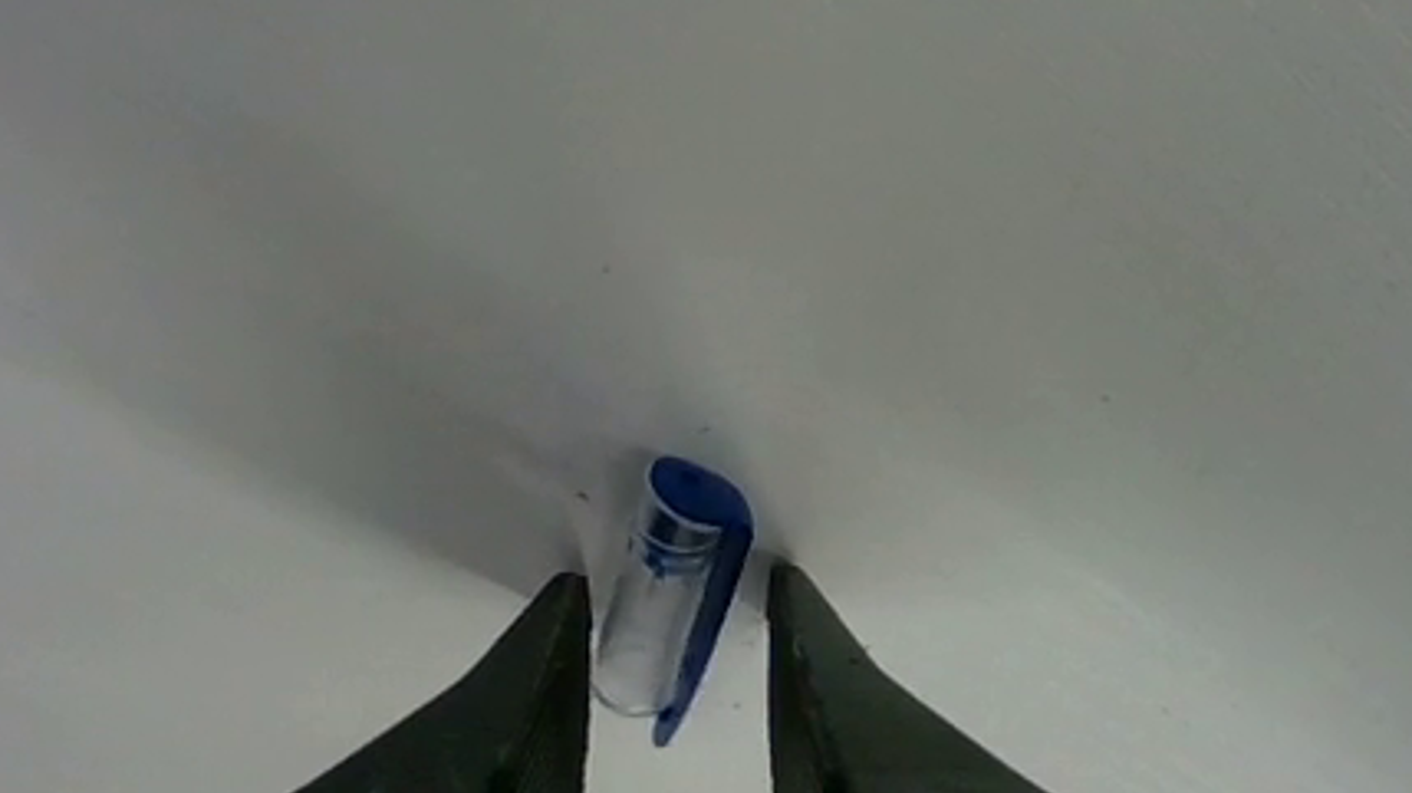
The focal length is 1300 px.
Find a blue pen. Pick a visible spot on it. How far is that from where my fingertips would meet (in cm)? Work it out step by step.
Where the fingertips would meet: at (669, 597), depth ≈ 14.9 cm
Blue pen: at (689, 537), depth ≈ 13.9 cm
Ahead = object depth − fingertip depth = 13.9 − 14.9 = -1.0 cm
Right of the fingertips ≈ 0.2 cm
Down from the fingertips ≈ -0.8 cm
Total distance = √(ahead² + right² + down²) = √((-1.0)² + 0.2² + (-0.8)²) = 1.3 cm
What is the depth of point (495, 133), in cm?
10.9
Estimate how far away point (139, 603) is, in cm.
15.8
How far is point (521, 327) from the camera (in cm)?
12.4
